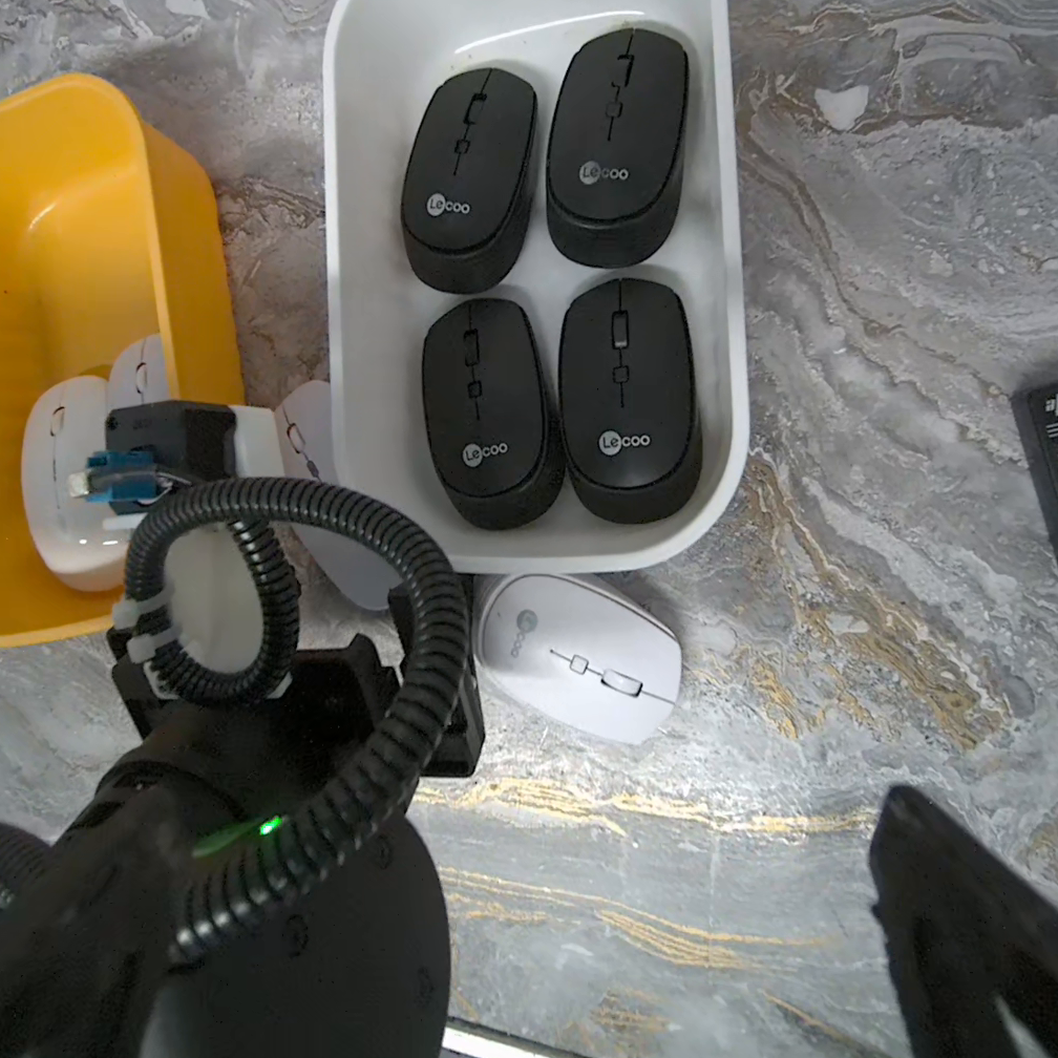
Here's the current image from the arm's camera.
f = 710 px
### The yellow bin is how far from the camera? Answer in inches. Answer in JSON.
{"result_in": 16.1}

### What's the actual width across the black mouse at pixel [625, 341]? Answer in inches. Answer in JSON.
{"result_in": 2.2}

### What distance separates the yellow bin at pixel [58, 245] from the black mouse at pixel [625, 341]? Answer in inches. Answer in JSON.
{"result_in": 13.4}

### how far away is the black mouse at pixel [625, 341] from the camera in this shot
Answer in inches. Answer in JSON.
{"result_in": 11.6}

